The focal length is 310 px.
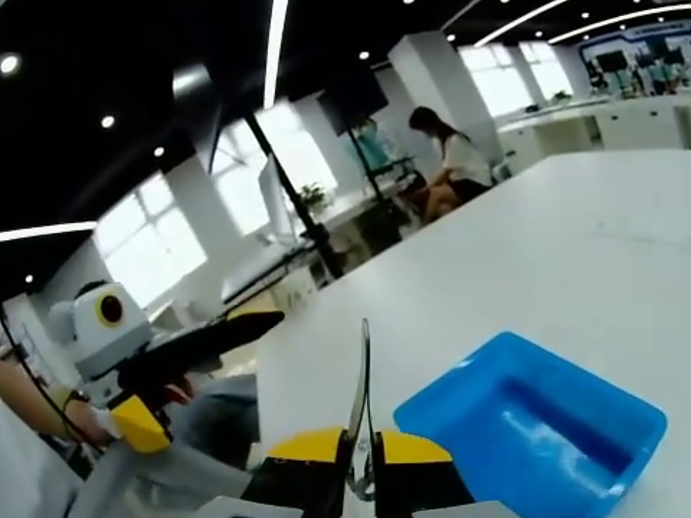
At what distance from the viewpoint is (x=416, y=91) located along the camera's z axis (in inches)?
148.59

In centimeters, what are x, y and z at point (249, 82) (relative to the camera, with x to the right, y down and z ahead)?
(-127.7, -235.3, 340.0)

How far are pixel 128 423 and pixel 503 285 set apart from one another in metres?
0.439

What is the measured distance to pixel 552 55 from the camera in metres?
4.244

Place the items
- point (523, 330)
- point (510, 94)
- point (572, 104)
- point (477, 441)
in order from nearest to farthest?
point (477, 441), point (523, 330), point (572, 104), point (510, 94)

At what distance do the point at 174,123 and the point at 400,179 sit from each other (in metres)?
2.943

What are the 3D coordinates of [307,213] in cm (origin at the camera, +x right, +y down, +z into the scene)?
(-11.8, -14.1, 93.1)

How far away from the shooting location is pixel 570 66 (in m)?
4.003

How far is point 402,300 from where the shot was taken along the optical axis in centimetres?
49.9

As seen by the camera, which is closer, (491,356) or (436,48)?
(491,356)

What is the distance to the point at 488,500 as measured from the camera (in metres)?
0.143

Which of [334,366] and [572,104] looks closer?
[334,366]

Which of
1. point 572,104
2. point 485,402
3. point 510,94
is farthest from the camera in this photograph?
point 510,94

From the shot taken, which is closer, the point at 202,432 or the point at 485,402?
the point at 485,402

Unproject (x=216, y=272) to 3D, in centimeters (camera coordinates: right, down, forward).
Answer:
(-189.0, 17.7, 417.5)

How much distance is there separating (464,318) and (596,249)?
23.0 centimetres

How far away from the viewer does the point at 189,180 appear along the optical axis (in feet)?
12.972

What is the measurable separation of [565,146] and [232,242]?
14.445 feet

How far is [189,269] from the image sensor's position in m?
4.076

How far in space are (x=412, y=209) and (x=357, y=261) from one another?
0.856m

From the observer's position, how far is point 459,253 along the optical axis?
1.807 feet

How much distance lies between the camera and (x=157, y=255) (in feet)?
12.868

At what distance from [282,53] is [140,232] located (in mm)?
3191
